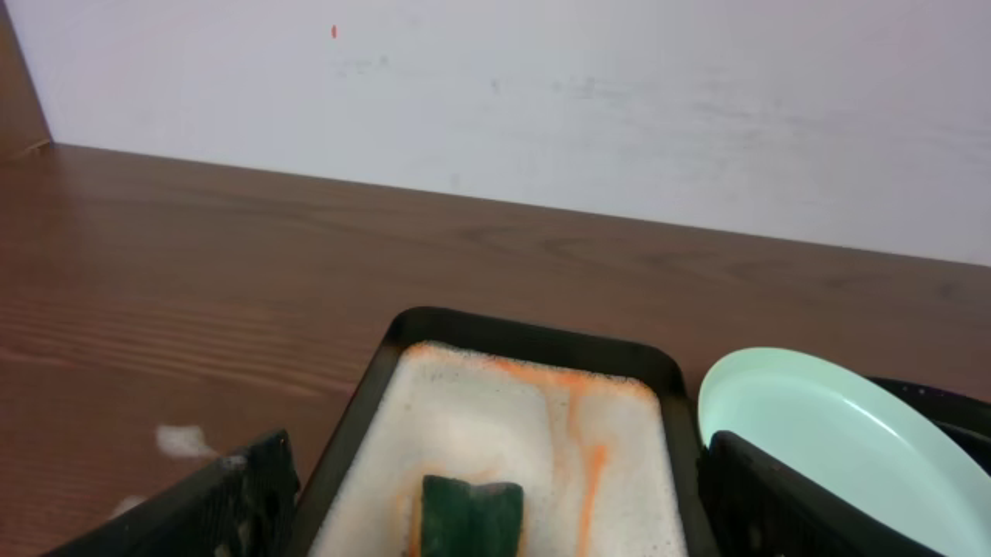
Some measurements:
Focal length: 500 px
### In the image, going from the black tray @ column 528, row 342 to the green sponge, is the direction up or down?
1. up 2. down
2. down

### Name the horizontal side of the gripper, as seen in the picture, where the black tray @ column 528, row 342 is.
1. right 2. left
1. right

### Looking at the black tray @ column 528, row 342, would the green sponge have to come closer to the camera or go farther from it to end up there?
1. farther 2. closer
1. farther

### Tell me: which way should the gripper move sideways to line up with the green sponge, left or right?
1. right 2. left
2. left

